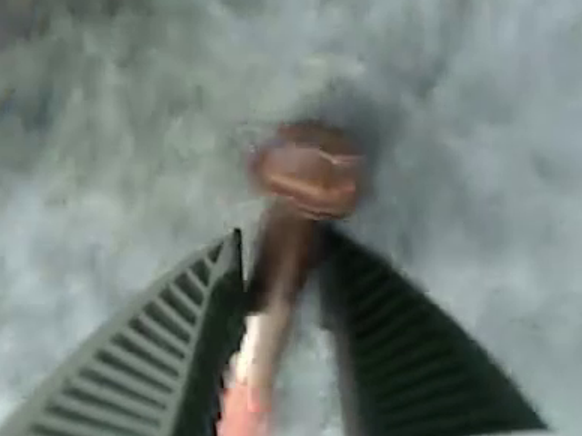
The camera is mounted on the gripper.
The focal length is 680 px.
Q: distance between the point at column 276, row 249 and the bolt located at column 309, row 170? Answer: approx. 1.5 cm
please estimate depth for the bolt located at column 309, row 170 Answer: approx. 10.5 cm
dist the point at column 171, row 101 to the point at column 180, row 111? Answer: approx. 0.2 cm
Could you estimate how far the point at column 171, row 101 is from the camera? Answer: approx. 11.2 cm
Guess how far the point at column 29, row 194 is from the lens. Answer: approx. 12.2 cm
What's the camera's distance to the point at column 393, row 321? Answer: approx. 10.1 cm
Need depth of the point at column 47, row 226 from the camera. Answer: approx. 12.3 cm
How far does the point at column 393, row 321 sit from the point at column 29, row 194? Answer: approx. 6.8 cm
